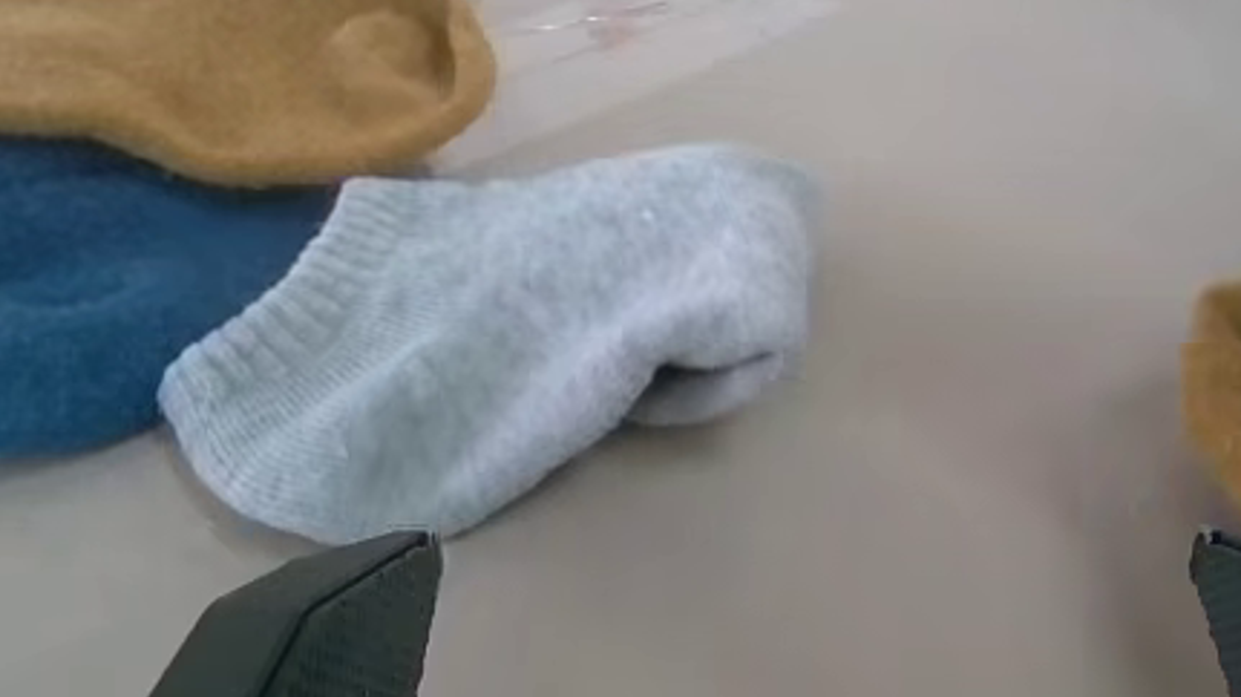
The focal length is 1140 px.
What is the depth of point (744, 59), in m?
0.320
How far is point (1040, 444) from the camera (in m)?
0.201
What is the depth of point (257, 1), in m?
0.251
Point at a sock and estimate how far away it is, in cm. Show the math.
Pixel: (462, 335)
Edge pixels: (166, 379), (804, 316)
Apparent size = sqrt((804 - 166)**2 + (379 - 316)**2) = 641 px
Real size ~ 10.8 cm
Distance from the camera = focal length * real size / apparent size = 1140 * 10.8 / 641 = 19.2 cm
